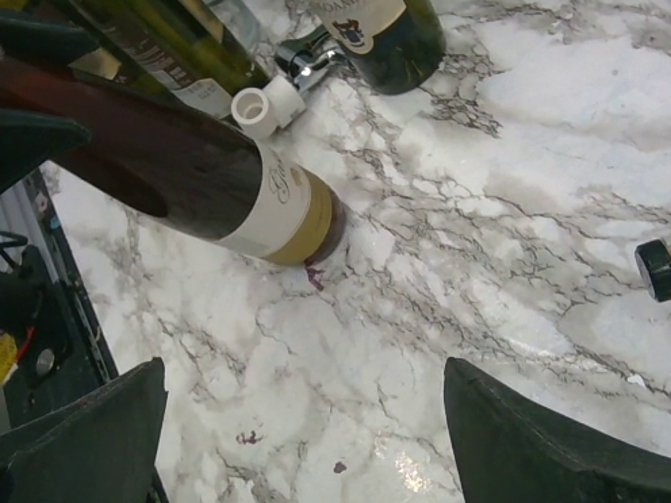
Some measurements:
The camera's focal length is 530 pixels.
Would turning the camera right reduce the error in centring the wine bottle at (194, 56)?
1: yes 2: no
2
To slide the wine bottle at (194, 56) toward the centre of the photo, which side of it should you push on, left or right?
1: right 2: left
2
